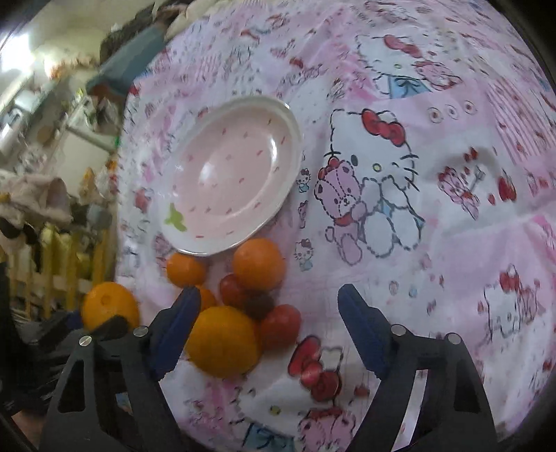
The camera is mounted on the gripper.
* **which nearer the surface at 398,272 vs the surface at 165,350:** The surface at 165,350.
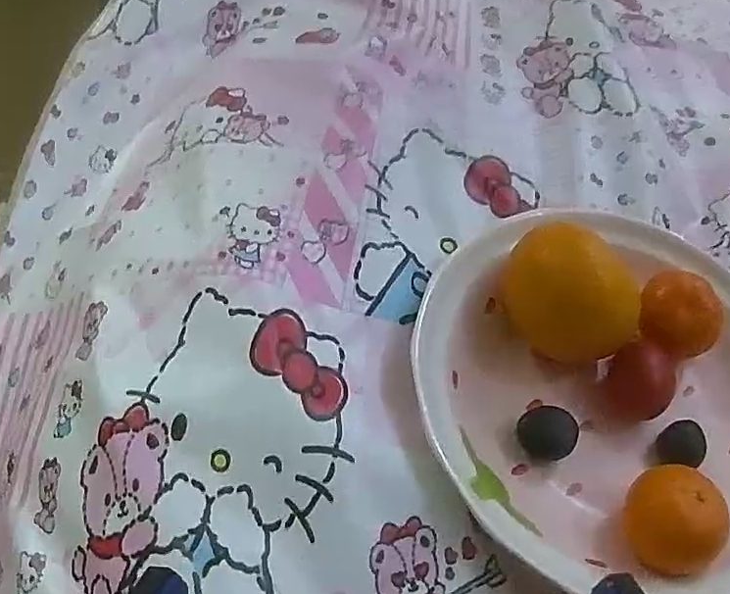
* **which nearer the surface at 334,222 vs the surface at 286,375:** The surface at 286,375.
